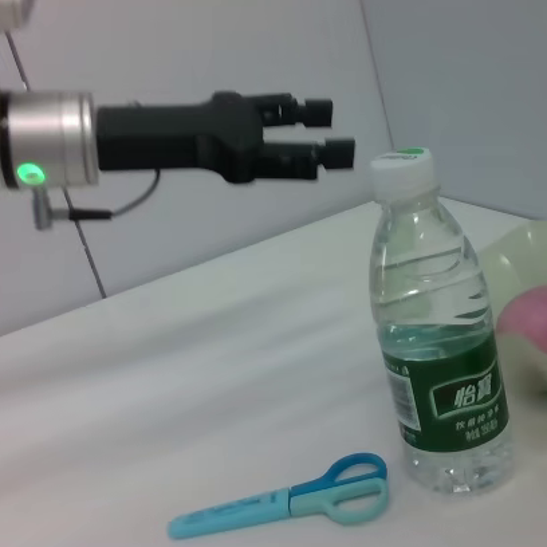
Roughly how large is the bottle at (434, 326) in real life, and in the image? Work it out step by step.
Real size ~ 17.8 cm
Edge pixels: (400, 152), (468, 492)
Size in pixels = sqrt((468 - 400)**2 + (492 - 152)**2) = 347 px
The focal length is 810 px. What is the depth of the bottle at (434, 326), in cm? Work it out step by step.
Depth = focal length * real size / size in pixels = 810 * 17.8 / 347 = 41.6 cm
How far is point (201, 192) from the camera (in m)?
0.886
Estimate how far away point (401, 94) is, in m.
0.921
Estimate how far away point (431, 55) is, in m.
0.841
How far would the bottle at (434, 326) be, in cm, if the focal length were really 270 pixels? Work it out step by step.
Depth = focal length * real size / size in pixels = 270 * 17.8 / 347 = 13.9 cm
